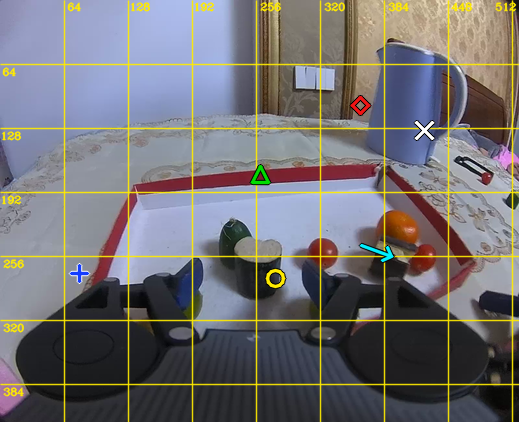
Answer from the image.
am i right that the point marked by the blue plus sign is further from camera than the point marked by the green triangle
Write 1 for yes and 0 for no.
0
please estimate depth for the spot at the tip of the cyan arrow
6.4 inches
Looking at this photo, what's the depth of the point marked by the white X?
13.8 inches
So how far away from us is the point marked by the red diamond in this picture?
36.7 inches
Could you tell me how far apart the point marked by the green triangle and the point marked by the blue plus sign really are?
8.6 inches
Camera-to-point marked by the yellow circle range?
6.3 inches
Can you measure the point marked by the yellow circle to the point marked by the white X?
15.9 inches
